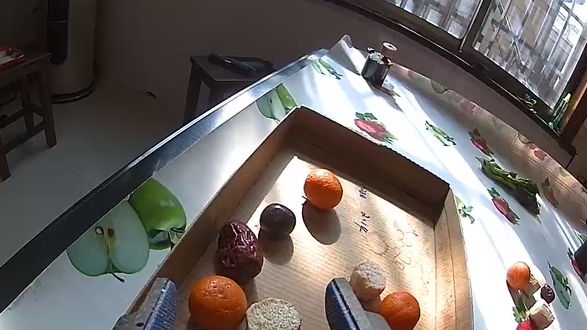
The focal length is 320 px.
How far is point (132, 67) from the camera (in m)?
1.722
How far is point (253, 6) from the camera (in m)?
1.272
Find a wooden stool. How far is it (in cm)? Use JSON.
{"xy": [27, 73], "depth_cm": 96.7}
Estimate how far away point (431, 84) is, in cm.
64.9
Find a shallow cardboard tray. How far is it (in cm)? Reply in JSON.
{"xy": [396, 218], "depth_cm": 30.0}
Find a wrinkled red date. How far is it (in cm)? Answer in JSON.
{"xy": [237, 253], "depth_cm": 19.5}
